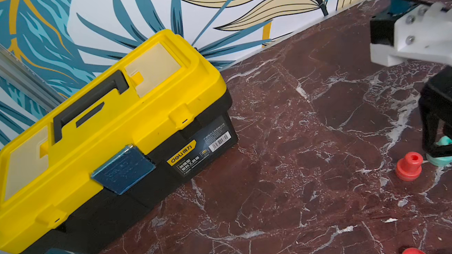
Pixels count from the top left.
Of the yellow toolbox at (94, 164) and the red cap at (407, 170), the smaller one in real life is the red cap.
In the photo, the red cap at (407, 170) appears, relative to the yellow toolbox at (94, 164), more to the right.
